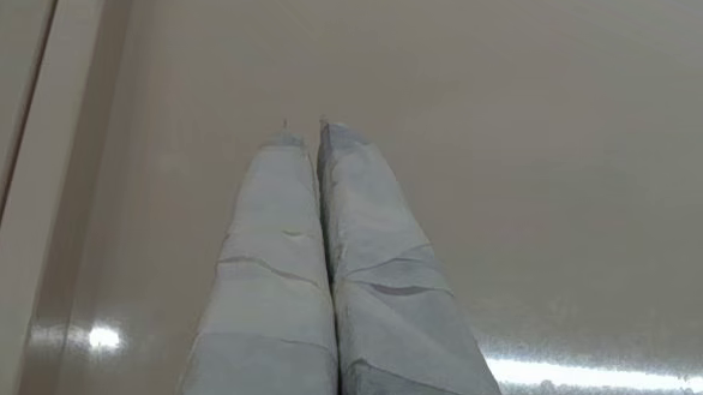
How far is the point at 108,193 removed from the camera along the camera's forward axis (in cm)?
23.4

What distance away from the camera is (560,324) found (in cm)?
22.3

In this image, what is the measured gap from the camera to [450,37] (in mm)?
265

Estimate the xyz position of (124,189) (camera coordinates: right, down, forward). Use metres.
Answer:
(-0.071, -0.003, 0.235)

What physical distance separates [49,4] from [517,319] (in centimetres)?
17.9

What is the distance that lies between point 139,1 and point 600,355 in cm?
18.5

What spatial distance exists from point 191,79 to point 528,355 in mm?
134

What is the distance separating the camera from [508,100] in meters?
0.255

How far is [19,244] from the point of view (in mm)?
213

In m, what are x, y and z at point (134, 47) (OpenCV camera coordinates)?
(-0.074, -0.051, 0.258)

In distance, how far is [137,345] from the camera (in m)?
0.213

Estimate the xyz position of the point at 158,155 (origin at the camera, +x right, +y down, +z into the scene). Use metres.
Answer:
(-0.061, -0.013, 0.241)

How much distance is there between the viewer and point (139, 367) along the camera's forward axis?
211 mm

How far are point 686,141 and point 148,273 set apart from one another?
0.168 m

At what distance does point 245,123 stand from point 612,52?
0.398ft

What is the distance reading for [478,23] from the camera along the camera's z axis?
0.268 metres

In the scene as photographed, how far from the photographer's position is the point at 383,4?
27.0 cm

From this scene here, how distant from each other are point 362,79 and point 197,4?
0.065m
